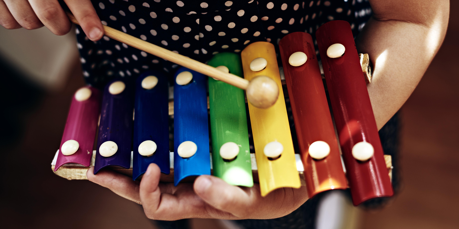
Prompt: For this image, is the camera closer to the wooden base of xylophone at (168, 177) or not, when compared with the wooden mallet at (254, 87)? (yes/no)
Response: No.

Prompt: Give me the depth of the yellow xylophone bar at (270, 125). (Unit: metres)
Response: 0.24

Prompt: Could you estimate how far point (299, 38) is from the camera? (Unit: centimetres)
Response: 27

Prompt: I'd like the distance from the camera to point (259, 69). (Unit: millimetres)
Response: 262

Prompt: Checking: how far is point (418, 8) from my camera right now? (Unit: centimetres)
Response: 26

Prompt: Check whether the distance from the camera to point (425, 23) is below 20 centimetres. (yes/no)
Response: No.

